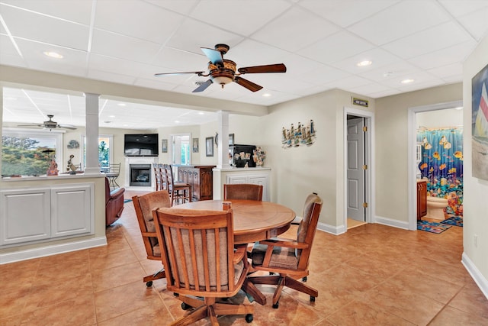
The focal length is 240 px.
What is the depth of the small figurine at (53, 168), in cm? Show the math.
Edges: (52, 158), (52, 175)
Actual size ≈ 24.1 cm
Size in the image = 175 - 158 = 17 px
Depth = focal length · actual size / size in the image = 240 · 24.1 / 17 = 340.2 cm
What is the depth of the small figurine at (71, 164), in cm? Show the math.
Edges: (72, 154), (71, 174)
Actual size ≈ 31.9 cm
Size in the image = √((72 - 71)² + (174 - 154)²) = 20 px
Depth = focal length · actual size / size in the image = 240 · 31.9 / 20 = 382.8 cm
